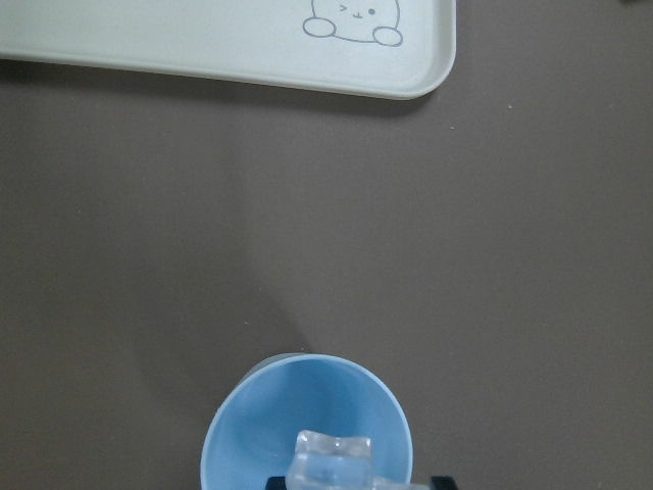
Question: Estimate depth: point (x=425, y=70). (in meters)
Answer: I'd estimate 0.279 meters.

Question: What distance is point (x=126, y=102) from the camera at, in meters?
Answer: Maybe 0.247 meters.

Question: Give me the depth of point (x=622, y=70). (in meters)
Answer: 0.311 meters from the camera.

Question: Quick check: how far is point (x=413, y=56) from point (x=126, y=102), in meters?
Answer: Somewhere around 0.163 meters.

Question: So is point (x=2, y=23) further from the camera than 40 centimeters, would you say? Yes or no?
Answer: No.

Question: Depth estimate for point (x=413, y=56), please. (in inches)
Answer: It's roughly 11.0 inches from the lens.

